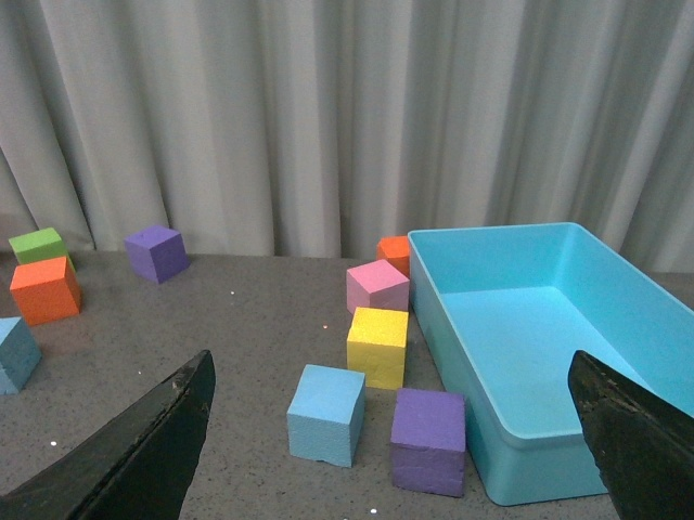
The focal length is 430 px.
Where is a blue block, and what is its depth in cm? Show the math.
Location: (326, 408)
Endpoints: (316, 459), (335, 368)
Apparent size = sqrt((335 - 316)^2 + (459 - 368)^2) = 93 px
Physical size ≈ 8.1 cm
Distance = focal length * physical size / apparent size = 430 * 8.1 / 93 = 37.5 cm
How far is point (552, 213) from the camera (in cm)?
66.2
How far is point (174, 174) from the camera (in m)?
0.67
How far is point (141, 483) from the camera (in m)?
0.07
